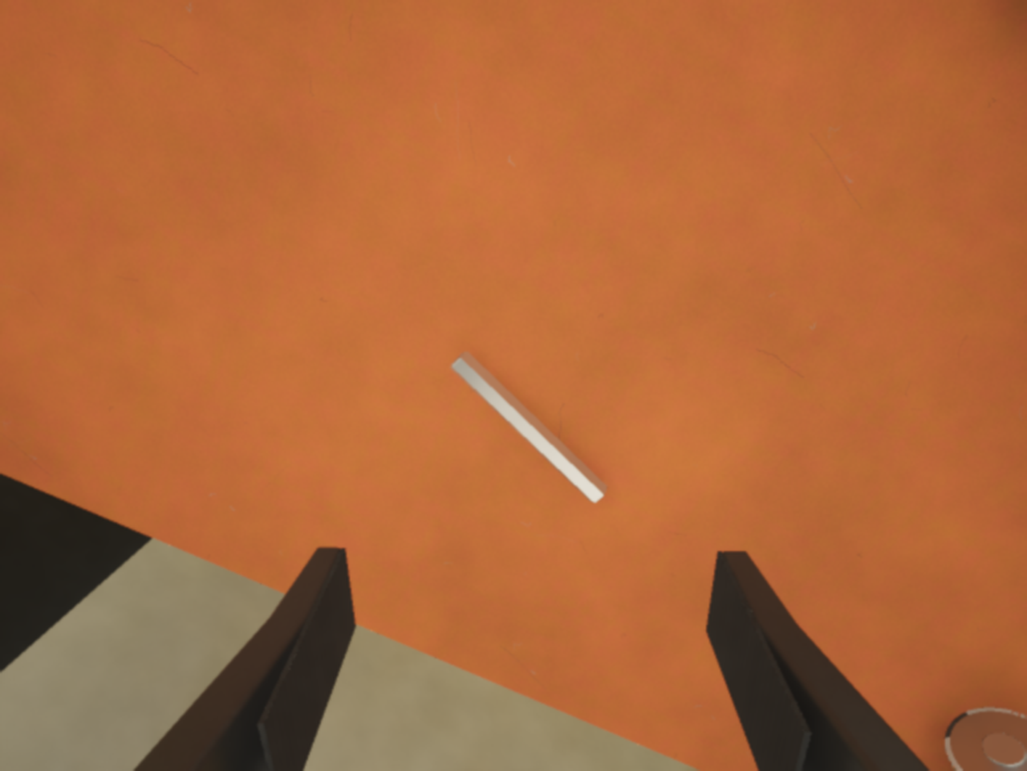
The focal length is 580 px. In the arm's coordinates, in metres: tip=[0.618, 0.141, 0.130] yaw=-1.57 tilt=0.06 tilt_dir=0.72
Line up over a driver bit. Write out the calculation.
Driver bit: pixel (528, 426)
Where the gripper would land: (537, 454)
Gap right in the image ≈ -0.002 m
Gap up in the image ≈ 0.012 m
Image right, in the arm's axes = (cos(yaw), sin(yaw)) = (cos(-1.57), sin(-1.57)) = (0.001, -1.000)
Image up, in the arm's axes = (-sin(yaw), cos(yaw)) = (1.000, 0.001)
Move = gap right · image right + gap up · image up = -0.002 · (0.001, -1.000) + 0.012 · (1.000, 0.001) = (0.012, 0.002) m
Target = tip + move = (0.618, 0.141) + (0.012, 0.002) = (0.630, 0.143) m
Length of the move = √(0.012² + 0.002²) = 0.012 m
Already lined up (within 0.02 m)? 0.012 < 0.02, so yes
